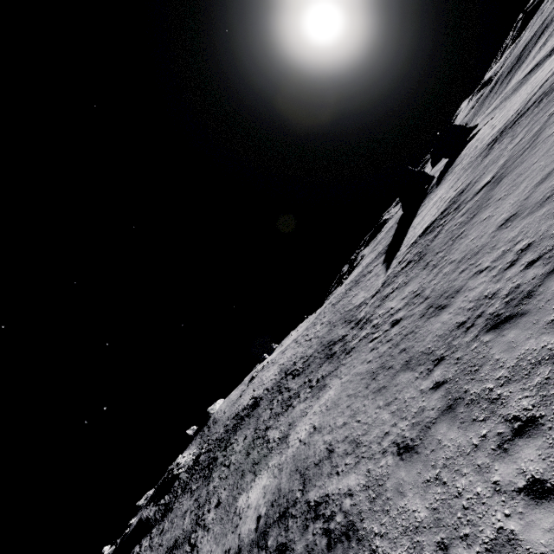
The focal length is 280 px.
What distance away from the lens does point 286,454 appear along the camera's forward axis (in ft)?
56.4

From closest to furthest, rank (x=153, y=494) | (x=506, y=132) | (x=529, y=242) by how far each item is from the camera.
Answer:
(x=529, y=242) → (x=506, y=132) → (x=153, y=494)

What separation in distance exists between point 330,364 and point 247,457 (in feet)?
40.2

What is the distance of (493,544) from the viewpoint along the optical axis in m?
3.86

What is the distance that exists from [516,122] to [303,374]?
91.4 ft

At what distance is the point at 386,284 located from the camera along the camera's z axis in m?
24.5

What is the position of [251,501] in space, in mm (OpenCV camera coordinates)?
(-1600, 14077, 17359)

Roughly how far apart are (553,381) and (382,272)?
27668mm

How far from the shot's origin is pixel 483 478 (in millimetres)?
4648

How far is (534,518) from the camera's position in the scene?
11.8ft

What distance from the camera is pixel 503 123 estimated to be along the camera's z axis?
78.9ft

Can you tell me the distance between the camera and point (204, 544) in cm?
2009

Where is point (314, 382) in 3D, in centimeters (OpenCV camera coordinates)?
(329, 918, 2417)

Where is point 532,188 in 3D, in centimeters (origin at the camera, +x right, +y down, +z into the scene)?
(957, -332, 1036)

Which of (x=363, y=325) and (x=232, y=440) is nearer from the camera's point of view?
(x=363, y=325)

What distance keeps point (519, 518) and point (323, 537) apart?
6180 millimetres

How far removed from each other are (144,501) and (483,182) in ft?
255

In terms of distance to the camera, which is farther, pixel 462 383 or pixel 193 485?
pixel 193 485

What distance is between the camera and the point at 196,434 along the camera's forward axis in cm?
6694

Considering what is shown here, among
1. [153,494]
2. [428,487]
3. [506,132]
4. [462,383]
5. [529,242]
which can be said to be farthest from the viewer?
[153,494]

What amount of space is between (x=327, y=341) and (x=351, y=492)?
23.2 meters

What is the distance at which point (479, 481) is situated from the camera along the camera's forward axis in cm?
467

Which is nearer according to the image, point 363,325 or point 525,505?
point 525,505
